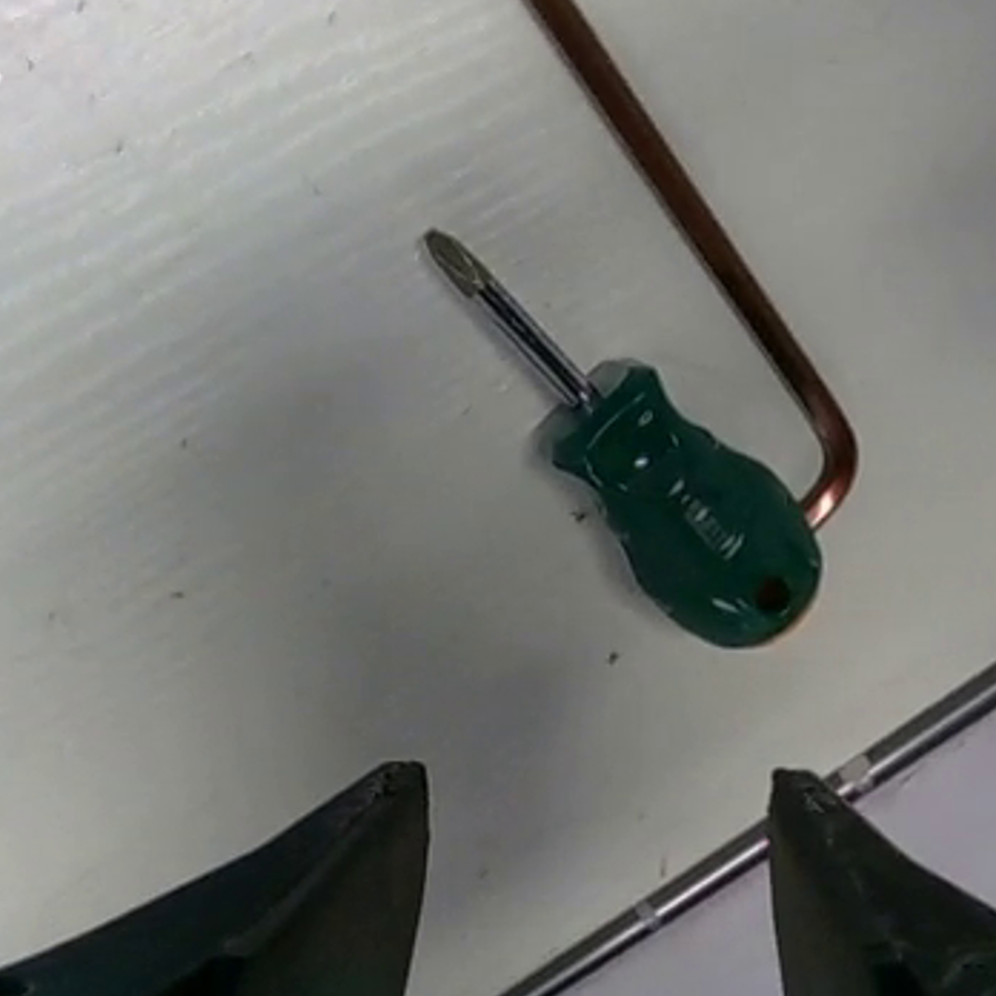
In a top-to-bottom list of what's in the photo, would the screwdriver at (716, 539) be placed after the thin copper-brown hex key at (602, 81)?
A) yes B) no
A
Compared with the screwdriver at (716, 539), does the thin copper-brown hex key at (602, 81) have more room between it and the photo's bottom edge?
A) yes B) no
A
